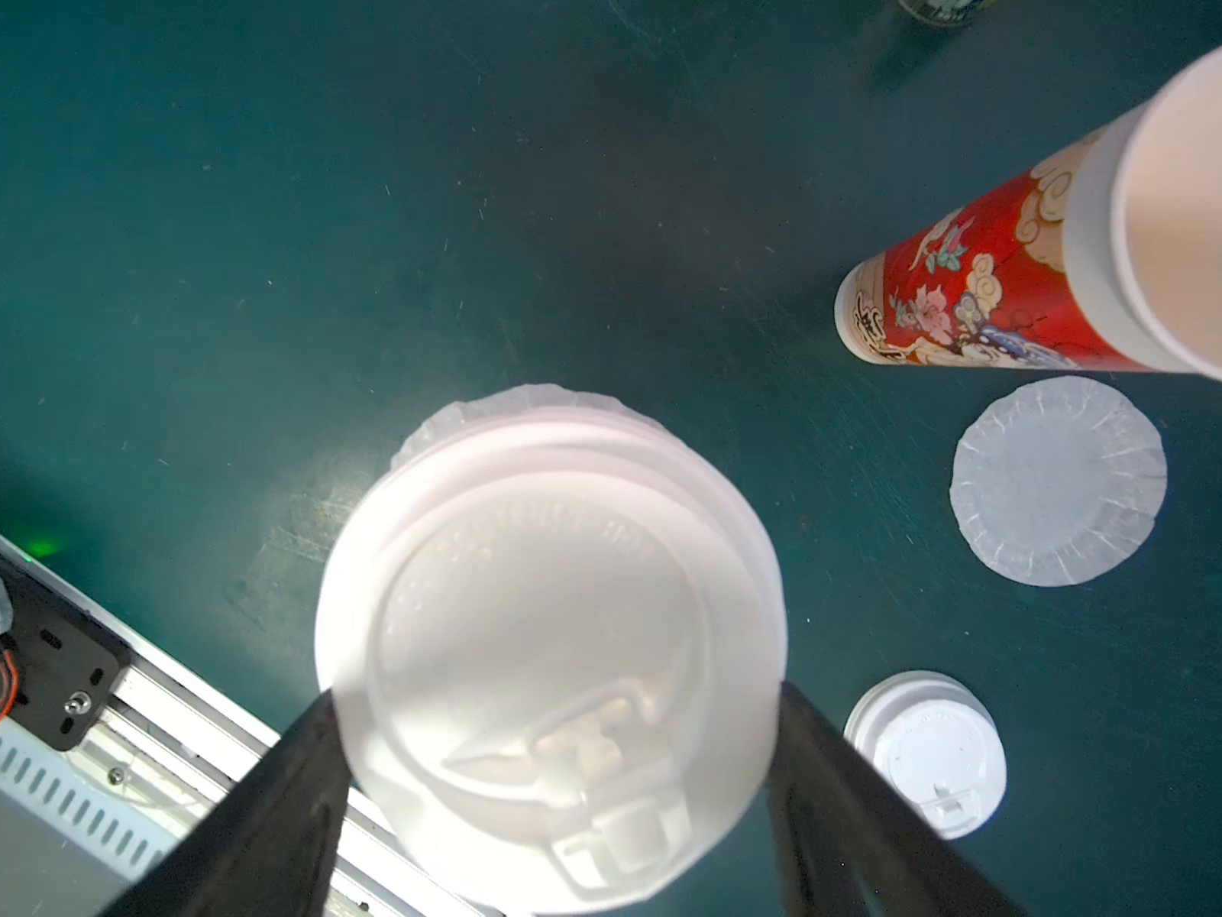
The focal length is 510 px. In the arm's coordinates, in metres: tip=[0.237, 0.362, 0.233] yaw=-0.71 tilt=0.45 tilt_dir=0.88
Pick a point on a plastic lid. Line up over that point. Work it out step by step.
Plastic lid: pixel (1057, 491)
Going straight down, the gripper lands at: (546, 731)
Error right in the image ≈ 0.308 m
Error up in the image ≈ 0.019 m
Image right, in the arm's axes = (cos(yaw), sin(yaw)) = (cos(-0.71), sin(-0.71)) = (0.758, -0.652)
Image up, in the arm's axes = (-sin(yaw), cos(yaw)) = (0.652, 0.758)
Move = error right × image right + error up × image up = 0.308 × (0.758, -0.652) + 0.019 × (0.652, 0.758) = (0.246, -0.186) m
Target = tip + move = (0.237, 0.362) + (0.246, -0.186) = (0.483, 0.176) m
Distance to move = √(0.246² + (-0.186)²) = 0.308 m
Lined up before moving (within 0.02 m)? 0.308 ≥ 0.02, so no
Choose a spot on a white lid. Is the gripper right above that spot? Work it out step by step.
White lid: pixel (919, 727)
Going straight down, the gripper lands at: (546, 731)
Error right in the image ≈ 0.222 m
Error up in the image ≈ -0.112 m
Image right, in the arm's axes = (cos(yaw), sin(yaw)) = (cos(-0.71), sin(-0.71)) = (0.758, -0.652)
Image up, in the arm's axes = (-sin(yaw), cos(yaw)) = (0.652, 0.758)
Move = error right × image right + error up × image up = 0.222 × (0.758, -0.652) + (-0.112) × (0.652, 0.758) = (0.095, -0.230) m
Target = tip + move = (0.237, 0.362) + (0.095, -0.230) = (0.332, 0.132) m
Distance to move = √(0.095² + (-0.230)²) = 0.249 m
Lined up (within 0.02 m)? 0.249 ≥ 0.02, so no
